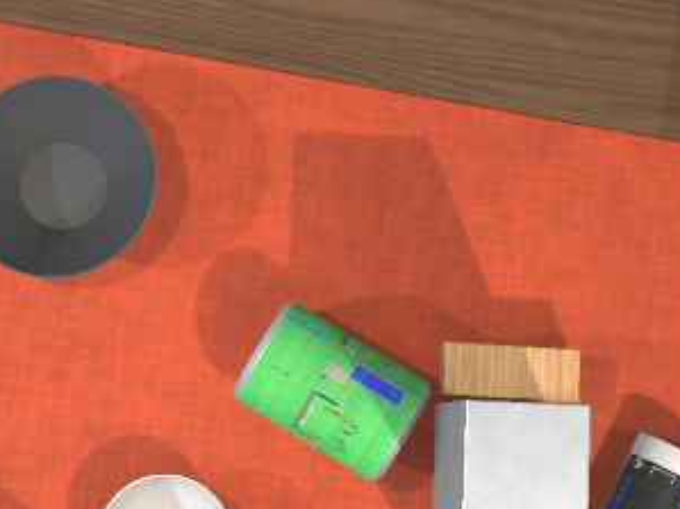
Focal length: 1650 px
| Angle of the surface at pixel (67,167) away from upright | 90° |
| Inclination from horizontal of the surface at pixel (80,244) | 50° |
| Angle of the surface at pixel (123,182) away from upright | 40° |
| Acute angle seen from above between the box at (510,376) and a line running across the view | 3° |
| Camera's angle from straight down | 6° |
